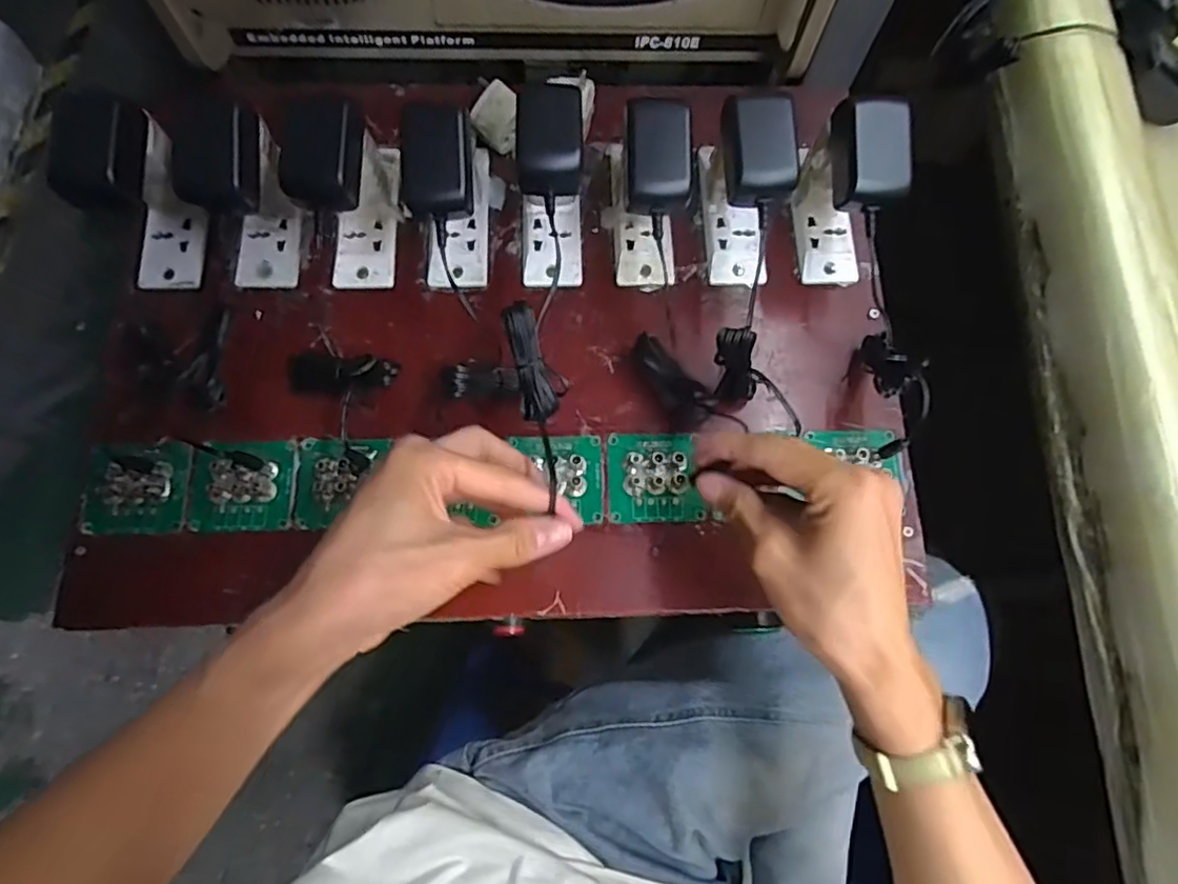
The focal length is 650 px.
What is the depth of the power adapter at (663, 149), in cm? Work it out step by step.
Opposite edges: (656, 98), (658, 213)
Real size ≈ 7.4 cm
Size in pixels = √((658 - 656)² + (213 - 98)²) = 115 px
Distance from the camera = focal length · real size / size in pixels = 650 · 7.4 / 115 = 41.8 cm
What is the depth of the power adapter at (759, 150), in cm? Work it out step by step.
Opposite edges: (755, 94), (755, 206)
Real size ≈ 7.3 cm
Size in pixels = 206 - 94 = 112 px
Distance from the camera = focal length · real size / size in pixels = 650 · 7.3 / 112 = 42.4 cm
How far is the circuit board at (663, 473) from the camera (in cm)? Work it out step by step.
Opposite edges: (607, 515), (710, 515)
Real size ≈ 7.2 cm
Size in pixels = 710 - 607 = 103 px
Distance from the camera = focal length · real size / size in pixels = 650 · 7.2 / 103 = 45.4 cm
